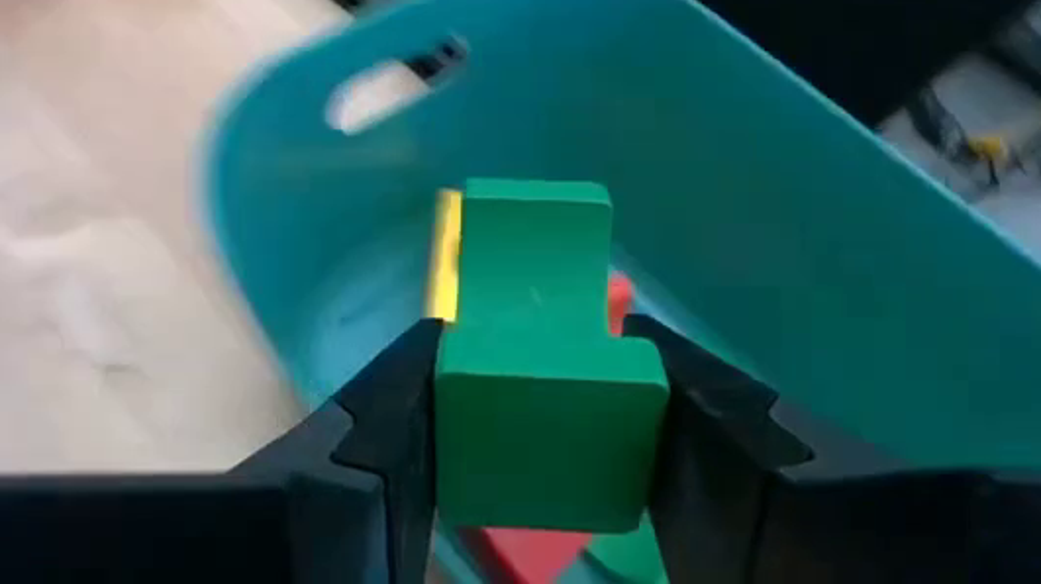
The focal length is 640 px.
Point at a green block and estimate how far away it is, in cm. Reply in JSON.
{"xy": [551, 389], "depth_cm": 8.1}
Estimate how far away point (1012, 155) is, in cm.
193.8
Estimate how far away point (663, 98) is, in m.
0.251
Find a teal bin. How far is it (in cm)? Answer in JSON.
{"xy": [800, 249], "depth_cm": 23.9}
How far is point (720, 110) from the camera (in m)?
0.238
